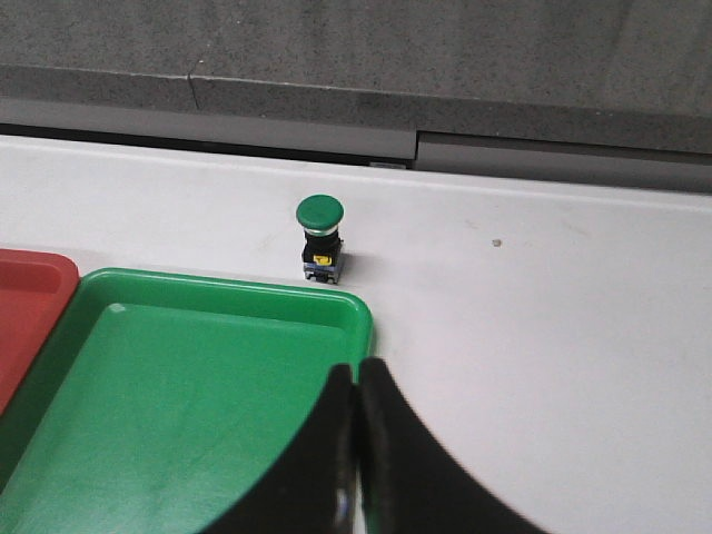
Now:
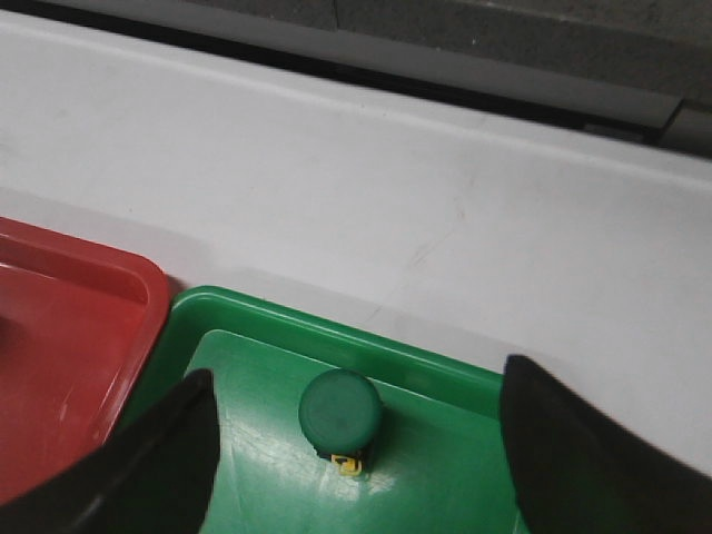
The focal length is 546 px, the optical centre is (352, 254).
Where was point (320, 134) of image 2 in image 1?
[193, 182]
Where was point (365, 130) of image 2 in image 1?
[225, 178]
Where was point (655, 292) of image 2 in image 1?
[417, 245]
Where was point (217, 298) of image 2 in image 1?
[115, 274]
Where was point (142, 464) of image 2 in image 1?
on the gripper
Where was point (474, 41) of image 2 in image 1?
[283, 108]
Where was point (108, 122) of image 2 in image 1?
[29, 190]
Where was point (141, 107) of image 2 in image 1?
[56, 179]
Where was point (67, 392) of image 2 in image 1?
out of view
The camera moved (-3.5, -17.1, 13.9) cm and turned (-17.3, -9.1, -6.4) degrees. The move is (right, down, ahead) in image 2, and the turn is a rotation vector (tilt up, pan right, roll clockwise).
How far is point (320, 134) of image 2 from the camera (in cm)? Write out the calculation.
Same point in image 1: (193, 182)
Lens distortion: small
With the camera's turn undone = (193, 182) rotated by (17.3, 9.1, 6.4) degrees = (293, -7)
Parallax in y = -7 - 134 = -141 px
Pixels from centre = -7 - 254 = -261 px
Depth = (focal length * move down - pixels from centre * move ahead) / parallax = (546 * (-17.1) - (-261) * 13.9) / (-141) = (-9336.6 - (-3627.9)) / (-141) = -5708.7 / (-141) = 40.5 cm
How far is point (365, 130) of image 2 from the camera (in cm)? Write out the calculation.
Same point in image 1: (225, 178)
Lens distortion: small
With the camera's turn undone = (225, 178) rotated by (17.3, 9.1, 6.4) degrees = (326, -9)
Parallax in y = -9 - 130 = -139 px
Pixels from centre = -9 - 254 = -263 px
Depth = (focal length * move down - pixels from centre * move ahead) / parallax = (546 * (-17.1) - (-263) * 13.9) / (-139) = (-9336.6 - (-3655.7)) / (-139) = -5680.9 / (-139) = 40.9 cm
